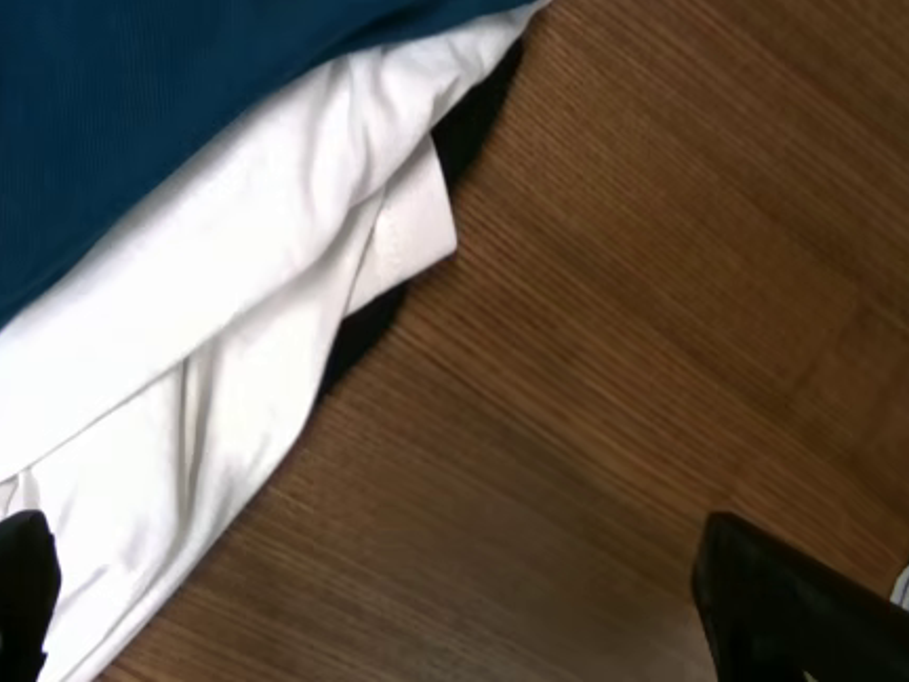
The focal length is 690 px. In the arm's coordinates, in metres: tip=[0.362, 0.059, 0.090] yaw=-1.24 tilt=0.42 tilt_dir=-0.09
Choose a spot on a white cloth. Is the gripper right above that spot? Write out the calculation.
White cloth: at (194, 409)
Spot straight below the gripper: (318, 405)
Error right in the picture ~ -0.032 m
Error up in the picture ~ 0.000 m
Picture right, in the arm's axes = (cos(yaw), sin(yaw)) = (cos(-1.24), sin(-1.24)) = (0.325, -0.946)
Picture up, in the arm's axes = (-sin(yaw), cos(yaw)) = (0.946, 0.325)
Move = error right * picture right + error up * picture up = -0.032 * (0.325, -0.946) + 0.000 * (0.946, 0.325) = (-0.010, 0.030) m
New position = tip + move = (0.362, 0.059) + (-0.010, 0.030) = (0.352, 0.089) m
Length of the move = sqrt((-0.010)**2 + 0.030**2) = 0.032 m
Lined up (within 0.02 m)? 0.032 >= 0.02, so no
